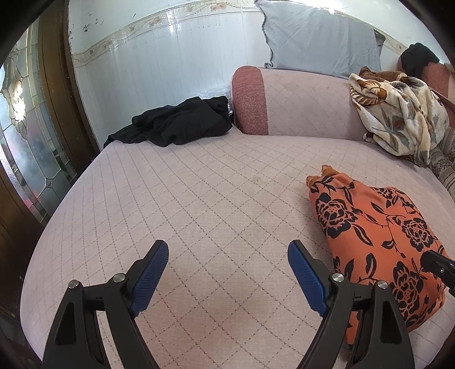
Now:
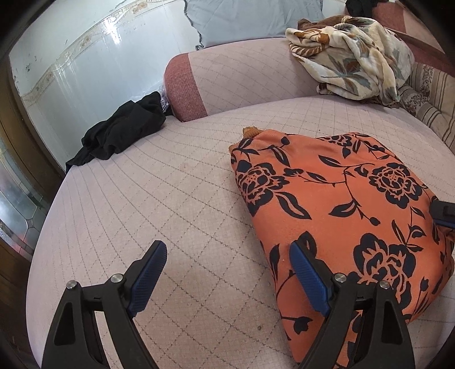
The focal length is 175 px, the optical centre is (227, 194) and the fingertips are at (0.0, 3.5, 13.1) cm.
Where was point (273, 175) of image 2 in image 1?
[346, 210]
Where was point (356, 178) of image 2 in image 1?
[393, 225]
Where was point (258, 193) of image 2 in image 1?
[340, 222]
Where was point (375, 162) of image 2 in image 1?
[405, 215]
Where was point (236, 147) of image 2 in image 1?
[319, 180]
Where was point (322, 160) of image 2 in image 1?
[373, 206]
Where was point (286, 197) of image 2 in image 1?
[359, 229]
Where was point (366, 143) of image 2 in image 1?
[402, 199]
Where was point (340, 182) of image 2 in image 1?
[385, 225]
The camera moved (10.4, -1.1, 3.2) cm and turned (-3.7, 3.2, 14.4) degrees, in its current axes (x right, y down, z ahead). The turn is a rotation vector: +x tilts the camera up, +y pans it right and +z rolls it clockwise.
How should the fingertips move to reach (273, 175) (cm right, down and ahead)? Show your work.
In image 1: (346, 210)
Lens distortion: too large to triangulate
Depth by eye ≈ 17.5 cm
Right of the camera ≈ 4.8 cm
Down from the camera ≈ -2.0 cm
Offset = (right, down, depth) - fingertips = (4.8, -2.0, 17.5) - (0.0, 3.5, 13.1) = (4.8, -5.5, 4.4) cm
Would the fingertips close on that exact spot? no
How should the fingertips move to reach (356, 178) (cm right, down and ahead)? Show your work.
In image 1: (393, 225)
Lens distortion: too large to triangulate
Depth by eye ≈ 14.9 cm
Right of the camera ≈ 13.8 cm
Down from the camera ≈ -1.7 cm
Offset = (right, down, depth) - fingertips = (13.8, -1.7, 14.9) - (0.0, 3.5, 13.1) = (13.8, -5.2, 1.8) cm
Would the fingertips close on that exact spot? no
